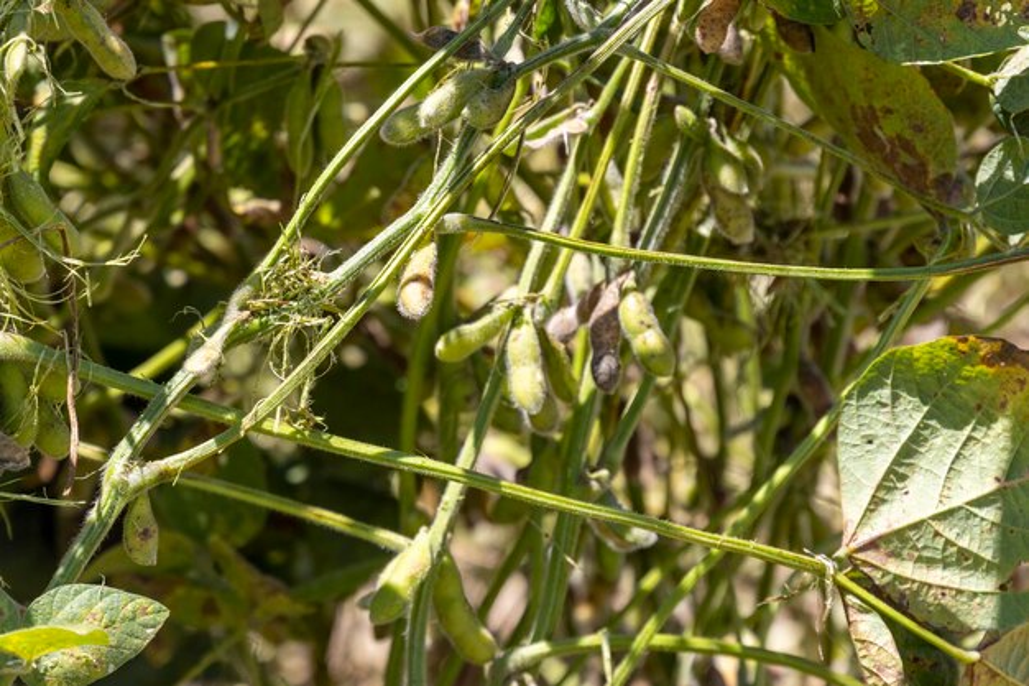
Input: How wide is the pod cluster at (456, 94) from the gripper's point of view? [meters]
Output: 0.036 m.
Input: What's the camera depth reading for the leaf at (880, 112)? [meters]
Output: 0.855 m.
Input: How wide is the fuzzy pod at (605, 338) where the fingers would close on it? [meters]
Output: 0.010 m.
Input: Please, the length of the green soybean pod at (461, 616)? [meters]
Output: 0.039 m.
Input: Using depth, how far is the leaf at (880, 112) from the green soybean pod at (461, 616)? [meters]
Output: 0.237 m.
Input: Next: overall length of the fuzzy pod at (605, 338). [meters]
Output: 0.039 m.
